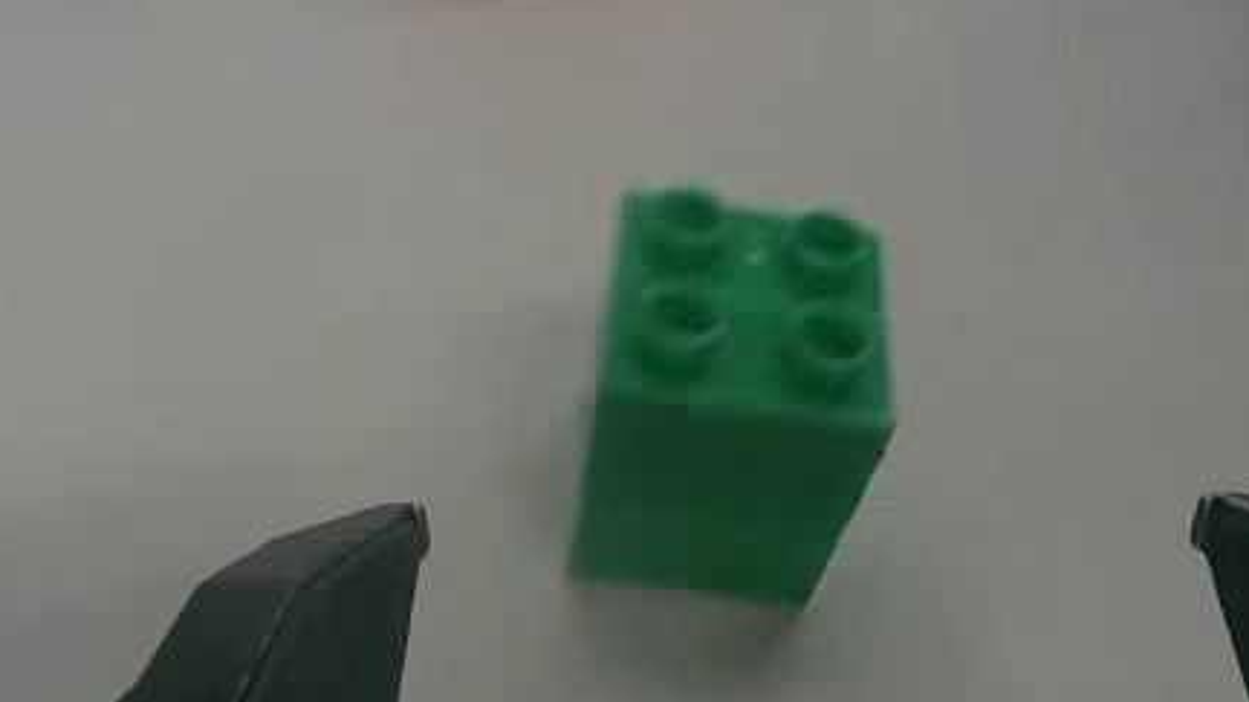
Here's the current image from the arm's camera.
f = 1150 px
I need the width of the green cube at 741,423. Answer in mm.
30 millimetres.
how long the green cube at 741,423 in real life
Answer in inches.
1.7 inches.
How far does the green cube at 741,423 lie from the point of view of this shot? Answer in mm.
115 millimetres.
